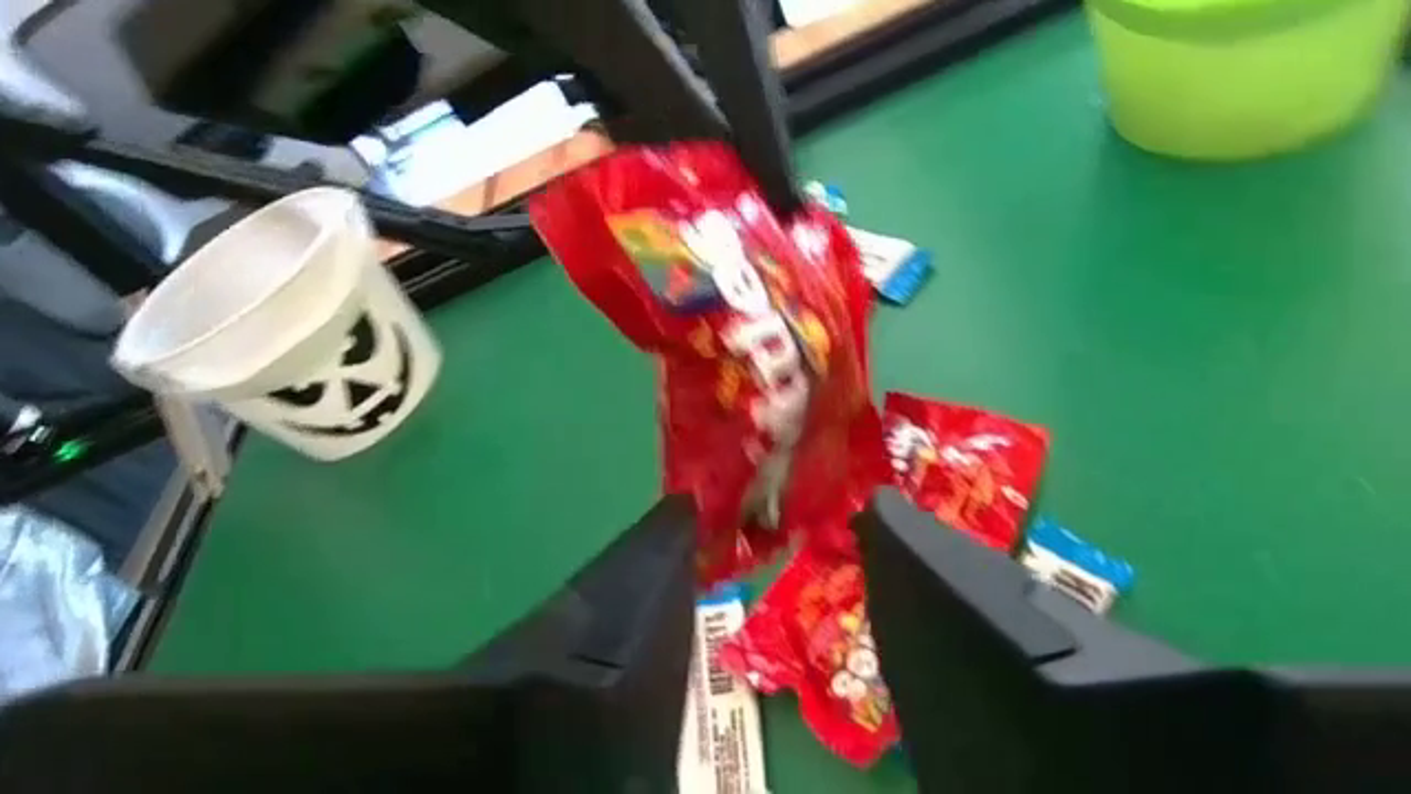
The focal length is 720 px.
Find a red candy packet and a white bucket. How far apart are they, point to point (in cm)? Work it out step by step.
Red candy packet: pixel (728, 287), depth ≈ 10.9 cm
White bucket: pixel (281, 331), depth ≈ 37.8 cm
Gap across the image ≈ 23.5 cm
Depth gap = 37.8 − 10.9 = 26.9 cm
Distance = √(gap across the image² + depth gap²) = √(23.5² + 26.9²) = 35.7 cm
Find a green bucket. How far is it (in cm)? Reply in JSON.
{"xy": [1242, 78], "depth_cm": 29.7}
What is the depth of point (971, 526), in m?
0.251
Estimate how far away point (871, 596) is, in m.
0.096
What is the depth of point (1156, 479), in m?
0.250
